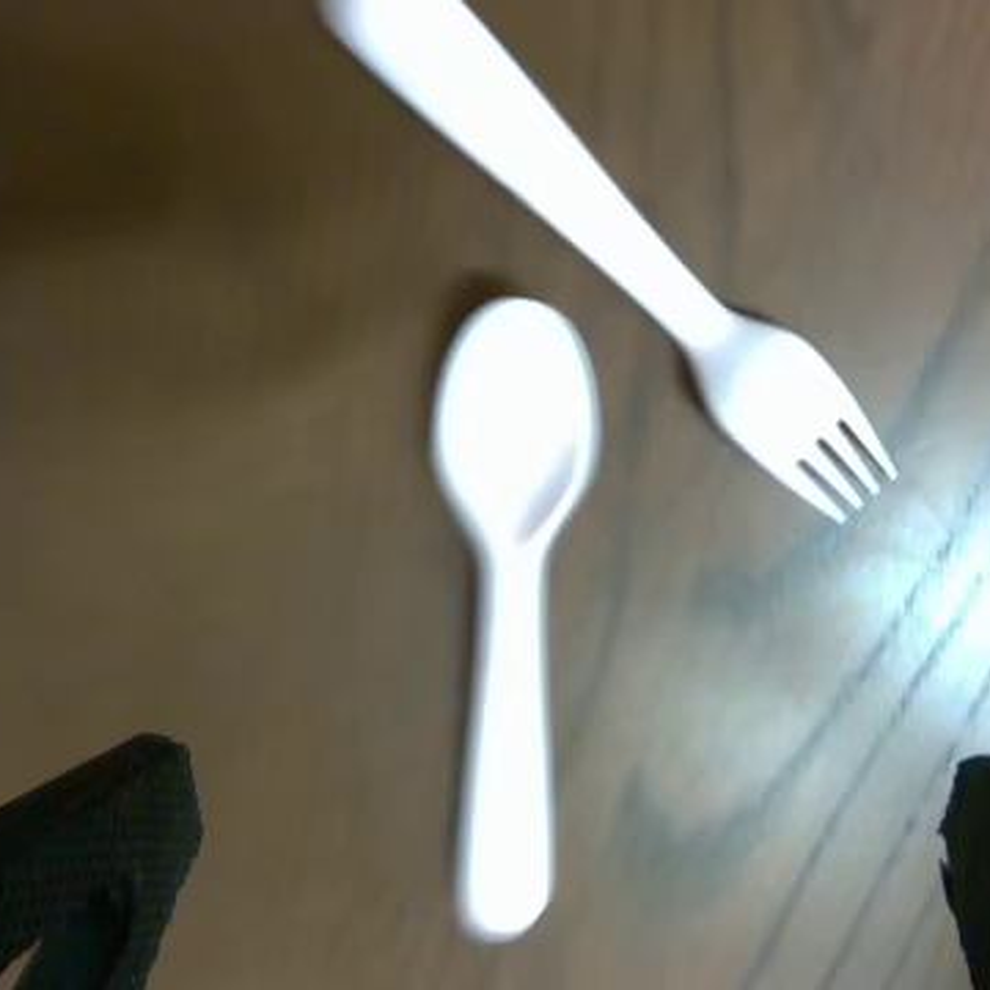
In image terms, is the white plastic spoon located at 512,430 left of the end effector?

Yes

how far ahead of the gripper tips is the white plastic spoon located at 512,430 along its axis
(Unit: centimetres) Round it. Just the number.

11

